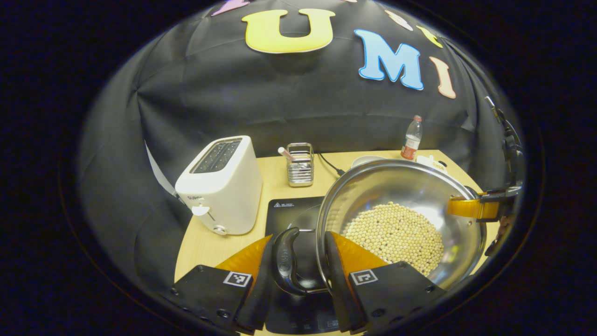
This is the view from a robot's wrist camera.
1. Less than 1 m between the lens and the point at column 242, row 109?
yes
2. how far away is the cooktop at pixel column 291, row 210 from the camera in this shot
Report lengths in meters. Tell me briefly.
Roughly 0.314 m from the viewpoint.
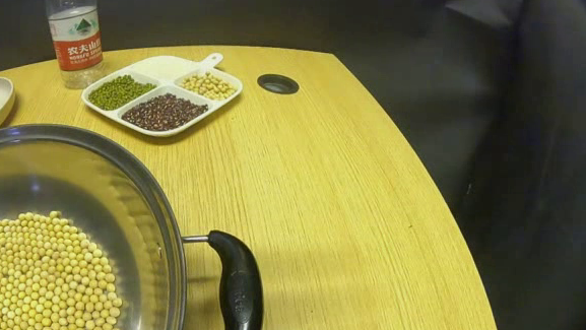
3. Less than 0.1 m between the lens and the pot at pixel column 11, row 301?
no
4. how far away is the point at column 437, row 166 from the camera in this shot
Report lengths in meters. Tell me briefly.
Roughly 0.699 m from the viewpoint.
